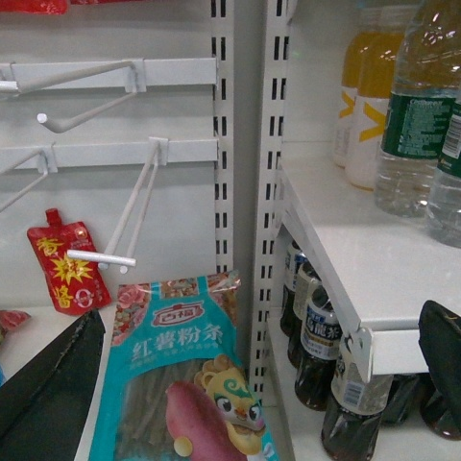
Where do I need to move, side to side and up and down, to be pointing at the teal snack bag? Left 2.1 in, then down 11.6 in.
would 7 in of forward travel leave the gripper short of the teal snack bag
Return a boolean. True
